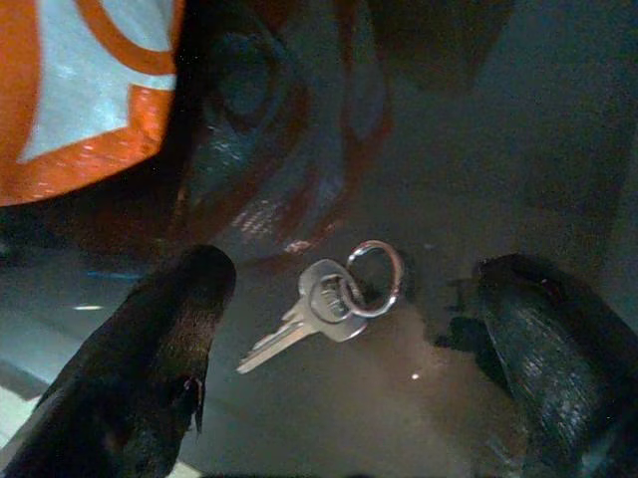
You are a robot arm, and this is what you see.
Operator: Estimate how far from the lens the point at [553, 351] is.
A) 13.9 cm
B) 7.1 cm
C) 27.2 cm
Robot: B)
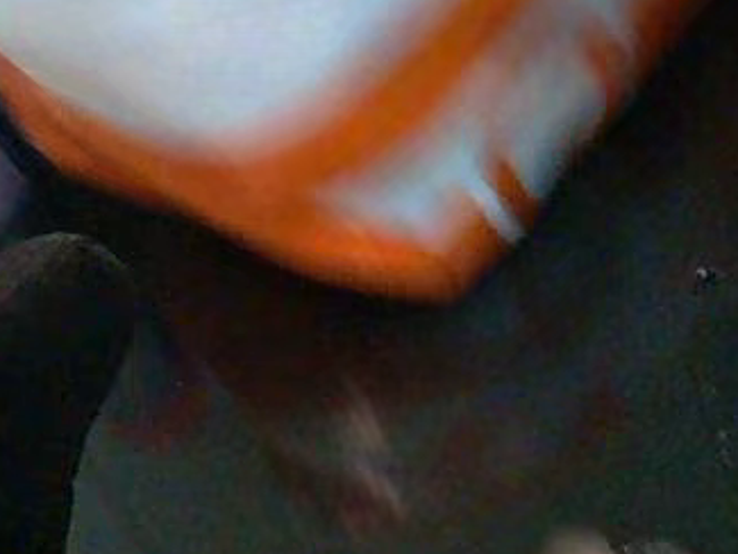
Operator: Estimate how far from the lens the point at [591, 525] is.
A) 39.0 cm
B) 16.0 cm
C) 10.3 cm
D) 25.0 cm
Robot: D)
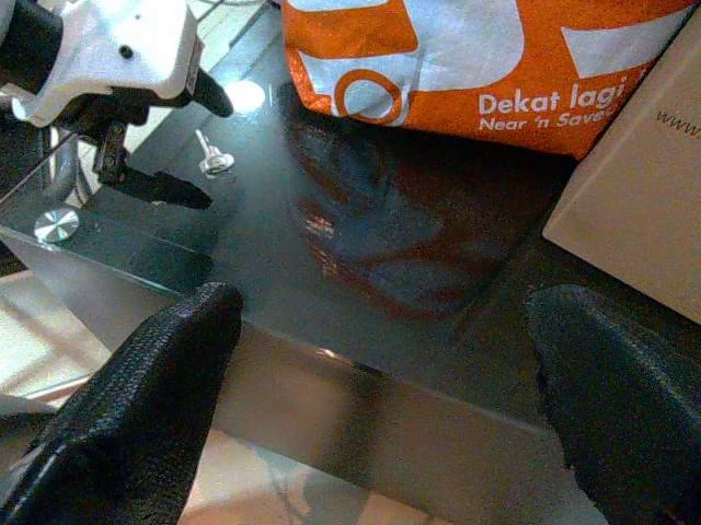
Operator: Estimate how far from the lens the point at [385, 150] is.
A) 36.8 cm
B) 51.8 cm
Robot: A)
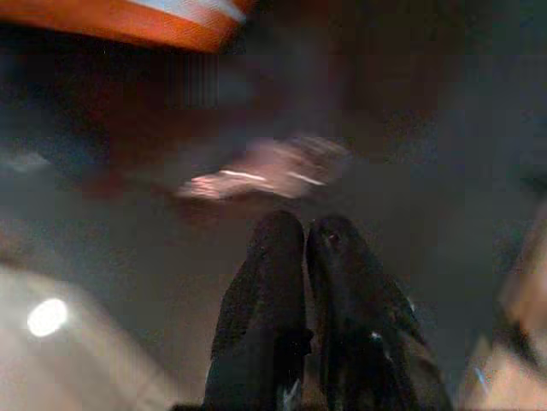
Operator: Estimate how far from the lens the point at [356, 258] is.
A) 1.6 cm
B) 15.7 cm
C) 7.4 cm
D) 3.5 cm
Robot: C)
